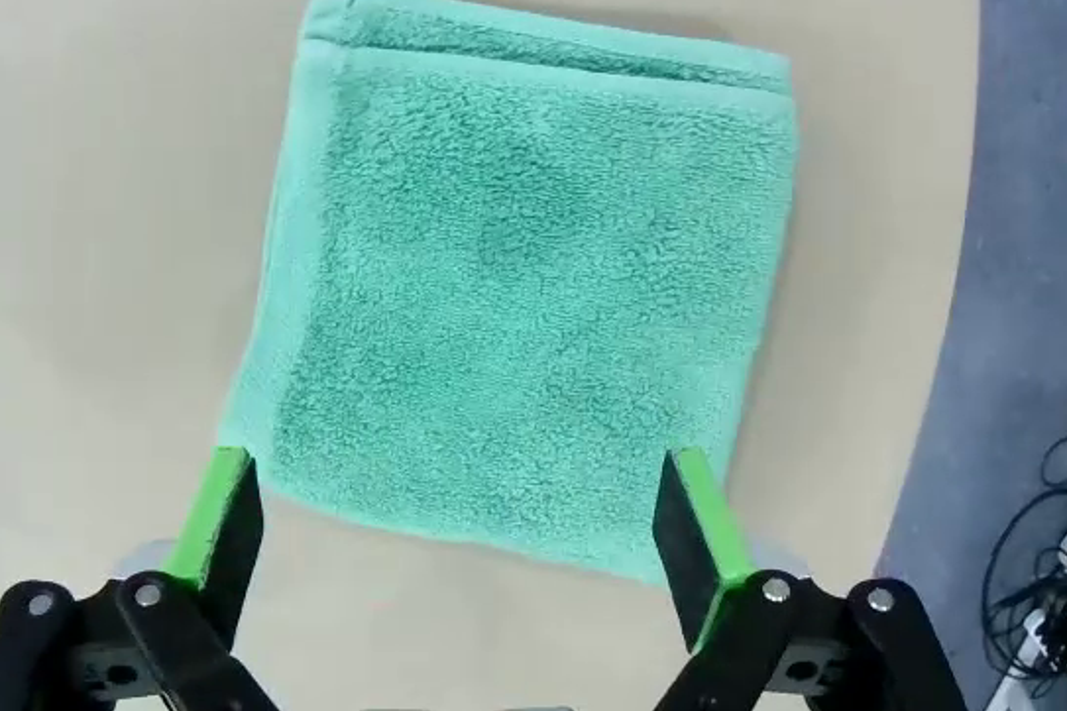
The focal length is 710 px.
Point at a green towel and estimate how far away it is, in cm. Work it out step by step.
Location: (529, 211)
Edge pixels: (462, 539), (564, 21)
Apparent span = sqrt((564 - 462)^2 + (539 - 21)^2) = 528 px
Actual span ≈ 17.6 cm
Distance = focal length * actual span / apparent span = 710 * 17.6 / 528 = 23.7 cm
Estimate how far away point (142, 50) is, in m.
0.264
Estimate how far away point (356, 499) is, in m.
0.234
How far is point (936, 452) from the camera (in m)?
1.053
